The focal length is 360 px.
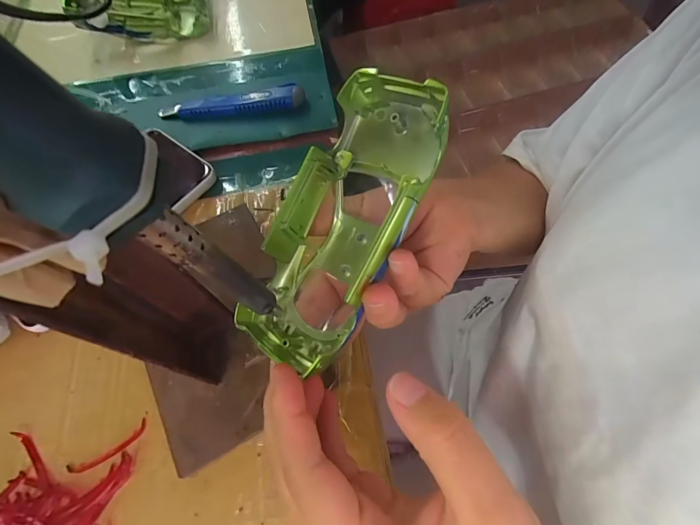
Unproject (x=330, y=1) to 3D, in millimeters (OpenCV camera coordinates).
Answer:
(-47, -636, 879)

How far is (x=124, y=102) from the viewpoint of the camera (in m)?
0.339

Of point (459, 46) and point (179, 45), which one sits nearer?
point (179, 45)

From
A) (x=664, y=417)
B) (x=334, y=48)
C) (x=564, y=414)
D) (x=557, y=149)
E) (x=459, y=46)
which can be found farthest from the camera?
(x=459, y=46)

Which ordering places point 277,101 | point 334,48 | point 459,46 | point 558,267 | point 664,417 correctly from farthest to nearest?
1. point 459,46
2. point 334,48
3. point 277,101
4. point 558,267
5. point 664,417

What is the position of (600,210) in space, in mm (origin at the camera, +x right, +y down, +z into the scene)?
(139, -29, 200)

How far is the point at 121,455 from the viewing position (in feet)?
0.683

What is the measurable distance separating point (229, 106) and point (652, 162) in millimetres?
307

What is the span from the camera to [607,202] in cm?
19.8

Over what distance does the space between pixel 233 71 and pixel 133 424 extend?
1.037 feet

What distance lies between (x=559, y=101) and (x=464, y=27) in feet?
1.024

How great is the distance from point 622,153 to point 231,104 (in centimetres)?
29.5

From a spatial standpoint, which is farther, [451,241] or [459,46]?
[459,46]

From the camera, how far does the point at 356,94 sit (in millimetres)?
165

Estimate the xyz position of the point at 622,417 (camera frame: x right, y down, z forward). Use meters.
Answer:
(0.121, 0.069, 0.161)

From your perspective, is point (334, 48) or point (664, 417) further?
point (334, 48)

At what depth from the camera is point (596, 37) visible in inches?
29.23

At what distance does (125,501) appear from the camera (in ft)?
0.653

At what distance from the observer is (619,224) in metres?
0.187

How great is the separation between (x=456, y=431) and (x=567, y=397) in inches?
4.05

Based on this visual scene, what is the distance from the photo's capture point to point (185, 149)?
295 mm

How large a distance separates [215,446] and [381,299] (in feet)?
0.449

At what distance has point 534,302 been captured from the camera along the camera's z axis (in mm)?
214
